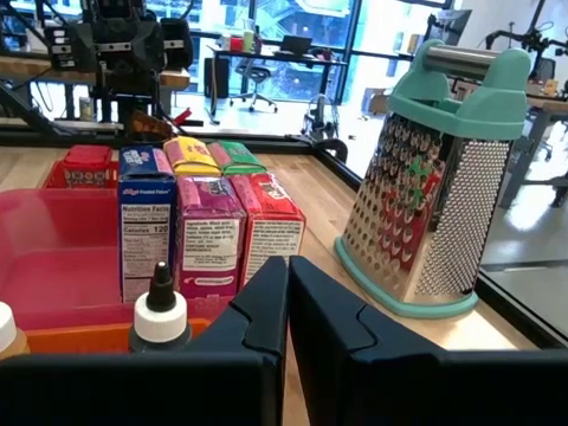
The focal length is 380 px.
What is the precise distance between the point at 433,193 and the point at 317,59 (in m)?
3.886

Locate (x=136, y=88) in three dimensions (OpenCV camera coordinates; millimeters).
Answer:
(-194, -165, 494)

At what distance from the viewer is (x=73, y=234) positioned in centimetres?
39.1

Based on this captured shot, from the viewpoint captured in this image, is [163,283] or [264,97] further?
[264,97]

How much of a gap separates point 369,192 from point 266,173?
14.8 centimetres

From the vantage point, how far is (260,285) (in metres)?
0.085

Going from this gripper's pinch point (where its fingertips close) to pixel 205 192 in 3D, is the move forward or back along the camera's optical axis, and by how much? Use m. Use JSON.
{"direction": "forward", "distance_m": 0.158}

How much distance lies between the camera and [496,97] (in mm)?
313

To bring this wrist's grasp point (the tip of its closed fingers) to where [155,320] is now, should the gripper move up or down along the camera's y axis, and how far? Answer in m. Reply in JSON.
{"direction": "down", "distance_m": 0.036}

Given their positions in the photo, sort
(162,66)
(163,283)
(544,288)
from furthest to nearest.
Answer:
(544,288), (162,66), (163,283)

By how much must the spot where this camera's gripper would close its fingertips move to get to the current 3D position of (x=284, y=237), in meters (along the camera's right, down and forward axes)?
(-0.003, -0.001, 0.160)

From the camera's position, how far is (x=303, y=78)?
4062 mm

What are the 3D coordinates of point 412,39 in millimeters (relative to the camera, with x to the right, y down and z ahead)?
(1349, -1833, 4136)

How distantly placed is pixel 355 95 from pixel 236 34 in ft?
4.782

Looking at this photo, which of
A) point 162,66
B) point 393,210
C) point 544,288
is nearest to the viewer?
point 393,210

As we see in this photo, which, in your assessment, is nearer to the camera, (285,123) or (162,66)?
(162,66)

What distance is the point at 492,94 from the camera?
311 mm

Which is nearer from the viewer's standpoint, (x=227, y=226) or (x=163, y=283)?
(x=163, y=283)

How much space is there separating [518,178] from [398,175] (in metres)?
3.325

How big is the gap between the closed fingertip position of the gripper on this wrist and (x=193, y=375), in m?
0.075

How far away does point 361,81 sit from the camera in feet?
13.914

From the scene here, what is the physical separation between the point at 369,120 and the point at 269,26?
4.875ft

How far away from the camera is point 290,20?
3.881 meters

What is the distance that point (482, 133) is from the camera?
0.322m

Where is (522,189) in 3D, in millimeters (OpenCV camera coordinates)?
(2135, -209, 3585)

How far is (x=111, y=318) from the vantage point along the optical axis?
0.240 metres

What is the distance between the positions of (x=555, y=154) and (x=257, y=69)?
2.879 m
